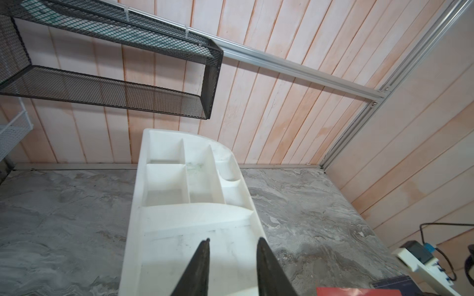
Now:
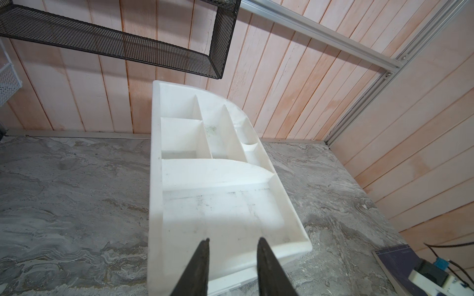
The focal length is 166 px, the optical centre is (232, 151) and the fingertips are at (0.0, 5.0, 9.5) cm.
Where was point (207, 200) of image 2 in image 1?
[187, 240]
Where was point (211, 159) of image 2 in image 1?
[189, 204]
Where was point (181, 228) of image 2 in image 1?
[159, 269]
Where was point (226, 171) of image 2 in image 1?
[204, 212]
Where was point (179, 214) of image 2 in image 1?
[159, 255]
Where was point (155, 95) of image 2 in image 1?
[145, 143]
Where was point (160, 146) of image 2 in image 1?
[143, 192]
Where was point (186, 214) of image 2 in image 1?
[165, 255]
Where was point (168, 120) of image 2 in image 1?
[153, 166]
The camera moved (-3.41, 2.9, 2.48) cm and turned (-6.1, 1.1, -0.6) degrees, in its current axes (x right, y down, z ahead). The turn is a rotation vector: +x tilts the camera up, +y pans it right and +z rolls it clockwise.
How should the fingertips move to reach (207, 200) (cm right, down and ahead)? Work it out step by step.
In image 1: (187, 240)
Lens distortion: small
Without the rotation = (187, 240) rotated by (6.1, -1.1, 0.6) degrees = (185, 218)
Parallax in x = 185 - 207 = -22 px
Pixels from centre = 185 - 232 = -47 px
Depth = (focal length · move right - pixels from centre · move ahead) / parallax = (166 · (-3.41) - (-47) · 2.48) / (-22) = (-566.06 - (-116.56)) / (-22) = -449.5 / (-22) = 20.4 cm
Right of the camera ≈ -3.2 cm
Down from the camera ≈ 5.7 cm
Offset = (right, down, depth) - fingertips = (-3.2, 5.7, 20.4) - (0.0, 5.0, 9.5) = (-3.2, 0.7, 10.9) cm
Would the fingertips close on that exact spot? no
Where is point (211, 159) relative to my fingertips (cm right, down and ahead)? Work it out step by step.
In image 1: (189, 204)
Lens distortion: small, but non-square pixels can throw off triangulation
Depth by eye ≈ 18.2 cm
Right of the camera = (x - centre x) · depth / focal length = (211 - 232) · 18.2 / 166 = -2.3 cm
Down from the camera = (y - centre y) · depth / focal length = (159 - 151) · 18.2 / 166 = 0.9 cm
Offset = (right, down, depth) - fingertips = (-2.3, 0.9, 18.2) - (0.0, 5.0, 9.5) = (-2.3, -4.1, 8.7) cm
Would the fingertips close on that exact spot? no
